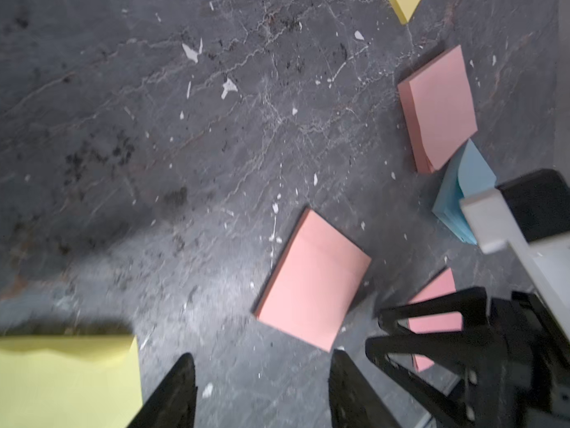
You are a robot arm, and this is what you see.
Suppose a person claims the pink page at (442, 281) is farther from the lens than the creased yellow page at (30, 402). Is that person wrong or right?
Answer: Right
Suppose the pink page at (442, 281) leans over sideways onto the creased yellow page at (30, 402). Which side of the pink page at (442, 281) should be propped, right or left, camera's view?
Answer: Left
With only the camera's flash lighting them and equally reflective surfaces, which should I tell someone will look brighter, the pink page at (442, 281) or the creased yellow page at (30, 402)?
Answer: The creased yellow page
Suppose the frame were flipped horizontally; would the creased yellow page at (30, 402) then be leftward of the pink page at (442, 281)?
Answer: No
